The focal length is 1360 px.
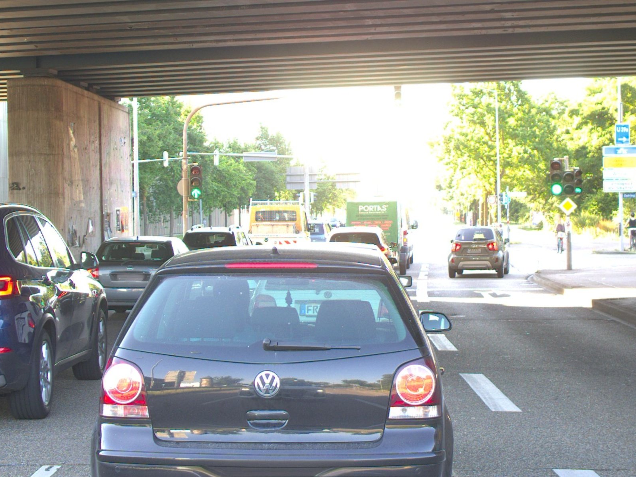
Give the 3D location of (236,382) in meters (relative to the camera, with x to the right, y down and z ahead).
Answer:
(-0.34, 0.59, 5.58)

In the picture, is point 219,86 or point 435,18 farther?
point 219,86

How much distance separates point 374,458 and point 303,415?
34cm

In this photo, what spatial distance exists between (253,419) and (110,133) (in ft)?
95.1

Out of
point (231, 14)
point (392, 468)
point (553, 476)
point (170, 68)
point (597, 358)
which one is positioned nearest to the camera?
point (392, 468)

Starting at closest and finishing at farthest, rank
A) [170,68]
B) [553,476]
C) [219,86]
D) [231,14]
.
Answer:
1. [553,476]
2. [231,14]
3. [170,68]
4. [219,86]

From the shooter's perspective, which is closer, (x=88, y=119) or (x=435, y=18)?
(x=435, y=18)

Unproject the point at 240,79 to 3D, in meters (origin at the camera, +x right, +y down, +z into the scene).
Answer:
(-1.90, -3.88, 33.38)

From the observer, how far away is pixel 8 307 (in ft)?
32.9

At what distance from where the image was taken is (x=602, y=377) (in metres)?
14.6

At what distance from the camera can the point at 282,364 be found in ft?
18.4

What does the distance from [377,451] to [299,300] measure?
714mm

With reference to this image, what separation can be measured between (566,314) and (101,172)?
12.8 metres

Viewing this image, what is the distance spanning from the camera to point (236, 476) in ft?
18.2

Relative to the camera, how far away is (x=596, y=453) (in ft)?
31.5

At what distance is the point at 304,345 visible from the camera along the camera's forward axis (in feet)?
18.6

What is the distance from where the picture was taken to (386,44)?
94.4 ft

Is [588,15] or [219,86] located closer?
[588,15]

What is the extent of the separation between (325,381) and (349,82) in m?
29.7

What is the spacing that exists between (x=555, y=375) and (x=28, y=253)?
21.4 ft

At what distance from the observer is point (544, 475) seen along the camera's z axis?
8.66 metres

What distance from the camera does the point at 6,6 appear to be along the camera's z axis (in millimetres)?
21272

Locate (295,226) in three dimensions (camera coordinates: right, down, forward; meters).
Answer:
(-0.75, -0.41, 45.57)
